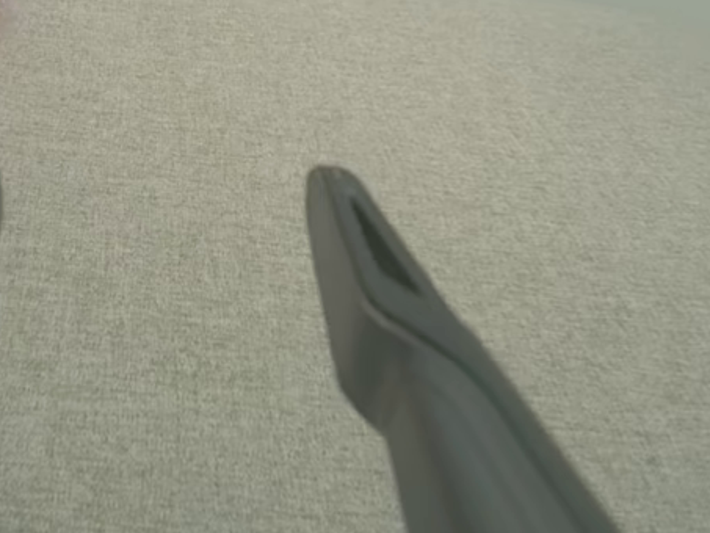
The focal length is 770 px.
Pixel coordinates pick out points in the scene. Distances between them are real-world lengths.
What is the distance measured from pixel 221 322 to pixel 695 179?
0.738 feet

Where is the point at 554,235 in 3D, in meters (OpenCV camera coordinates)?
(0.068, -0.013, 0.305)

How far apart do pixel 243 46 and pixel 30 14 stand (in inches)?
3.96

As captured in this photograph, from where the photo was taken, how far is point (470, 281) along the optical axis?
27.5 centimetres

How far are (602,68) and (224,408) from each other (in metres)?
0.303

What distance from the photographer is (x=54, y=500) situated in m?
0.183

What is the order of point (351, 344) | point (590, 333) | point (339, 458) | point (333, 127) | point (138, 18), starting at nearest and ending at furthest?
1. point (351, 344)
2. point (339, 458)
3. point (590, 333)
4. point (333, 127)
5. point (138, 18)

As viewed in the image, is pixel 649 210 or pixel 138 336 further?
pixel 649 210

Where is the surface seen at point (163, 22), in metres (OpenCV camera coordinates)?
(-0.087, -0.115, 0.344)

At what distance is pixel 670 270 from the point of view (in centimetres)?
30.9

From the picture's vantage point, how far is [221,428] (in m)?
0.209

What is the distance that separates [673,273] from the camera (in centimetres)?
30.8

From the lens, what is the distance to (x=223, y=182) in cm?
27.0

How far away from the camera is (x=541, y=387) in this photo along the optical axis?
254mm

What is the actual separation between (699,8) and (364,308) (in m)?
0.958

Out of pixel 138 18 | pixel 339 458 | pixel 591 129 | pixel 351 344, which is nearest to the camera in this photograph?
pixel 351 344

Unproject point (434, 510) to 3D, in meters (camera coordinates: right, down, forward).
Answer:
(0.006, 0.021, 0.076)

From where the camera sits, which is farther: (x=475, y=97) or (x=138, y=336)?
(x=475, y=97)

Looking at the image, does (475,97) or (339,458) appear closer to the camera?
(339,458)

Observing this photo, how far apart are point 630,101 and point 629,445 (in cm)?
20.8

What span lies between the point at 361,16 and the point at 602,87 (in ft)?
0.394

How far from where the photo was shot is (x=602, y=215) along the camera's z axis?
32.2 cm

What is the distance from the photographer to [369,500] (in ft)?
0.697
